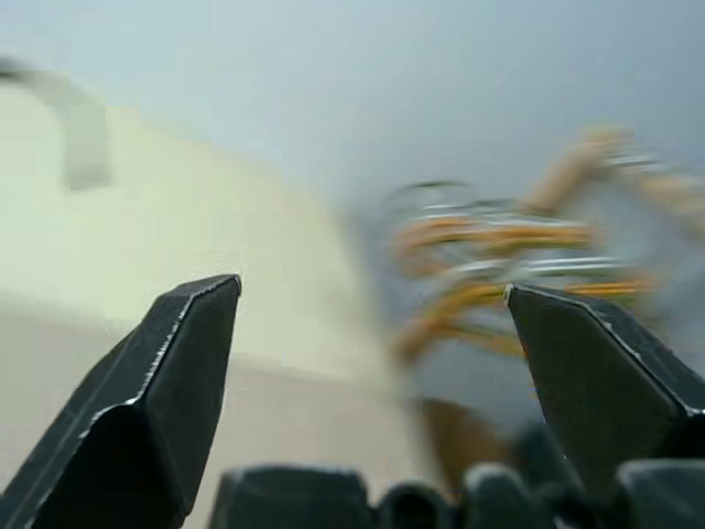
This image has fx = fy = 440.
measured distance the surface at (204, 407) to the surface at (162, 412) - 1.5 cm.
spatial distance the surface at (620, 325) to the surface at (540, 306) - 2.0 cm.
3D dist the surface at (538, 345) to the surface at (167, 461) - 7.3 cm.
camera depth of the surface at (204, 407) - 7.6 cm.
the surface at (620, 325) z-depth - 7.2 cm.
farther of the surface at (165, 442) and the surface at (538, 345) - The surface at (538, 345).
